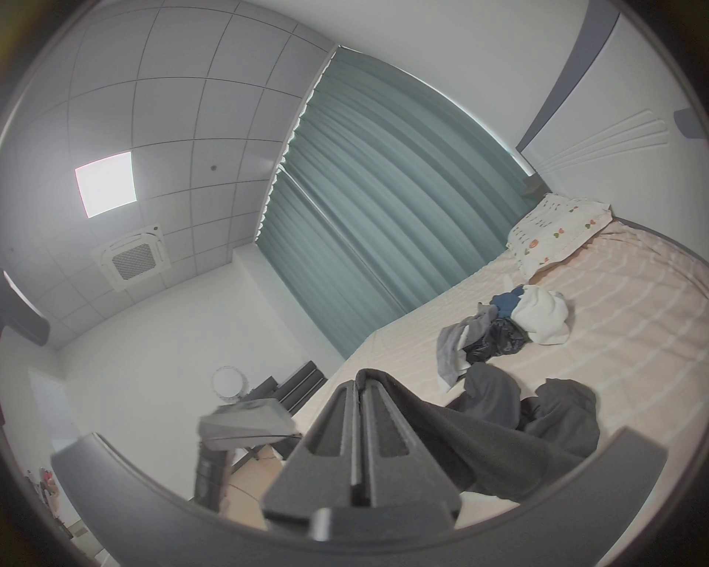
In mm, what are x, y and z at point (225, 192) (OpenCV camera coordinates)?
(-1677, -1193, 2069)

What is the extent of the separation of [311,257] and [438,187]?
73.02 inches

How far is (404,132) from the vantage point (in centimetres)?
137.4

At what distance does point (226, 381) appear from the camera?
2.355 m

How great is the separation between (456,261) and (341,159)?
1.543 meters

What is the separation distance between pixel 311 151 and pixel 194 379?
3.505 meters

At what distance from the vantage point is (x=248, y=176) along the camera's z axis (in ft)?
6.983

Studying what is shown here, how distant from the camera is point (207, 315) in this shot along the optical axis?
2678 millimetres

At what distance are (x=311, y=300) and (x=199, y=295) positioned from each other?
2.001 metres

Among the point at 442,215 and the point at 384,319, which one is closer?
the point at 442,215

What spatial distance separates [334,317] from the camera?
2.918 m

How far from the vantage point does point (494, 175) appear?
1154mm

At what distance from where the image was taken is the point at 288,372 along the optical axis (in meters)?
2.914

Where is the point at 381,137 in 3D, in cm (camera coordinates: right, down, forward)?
(25.4, -136.1, 149.6)

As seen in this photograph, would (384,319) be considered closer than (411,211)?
No

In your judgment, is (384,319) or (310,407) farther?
(384,319)

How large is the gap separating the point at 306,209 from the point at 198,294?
2.402 m

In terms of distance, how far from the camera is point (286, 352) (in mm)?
3061

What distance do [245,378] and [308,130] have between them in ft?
11.544

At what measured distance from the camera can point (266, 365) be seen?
2.793m

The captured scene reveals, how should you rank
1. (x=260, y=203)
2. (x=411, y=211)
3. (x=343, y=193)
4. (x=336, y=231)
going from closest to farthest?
(x=411, y=211), (x=343, y=193), (x=336, y=231), (x=260, y=203)

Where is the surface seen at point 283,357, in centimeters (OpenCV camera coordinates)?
(-119.5, 123.1, 299.9)

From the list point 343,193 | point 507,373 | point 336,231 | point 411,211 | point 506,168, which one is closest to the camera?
point 507,373
